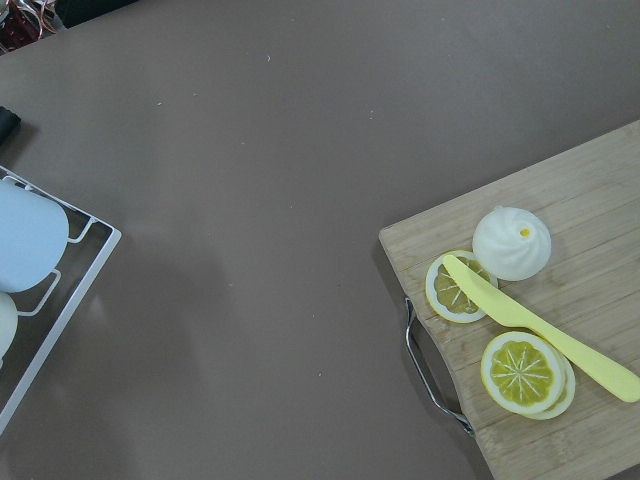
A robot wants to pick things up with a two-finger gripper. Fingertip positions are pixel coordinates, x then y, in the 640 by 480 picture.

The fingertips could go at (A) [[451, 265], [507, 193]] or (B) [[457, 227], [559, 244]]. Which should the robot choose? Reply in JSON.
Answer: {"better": "B", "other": "slips"}

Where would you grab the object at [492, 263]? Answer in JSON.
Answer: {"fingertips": [[471, 213], [544, 283]]}

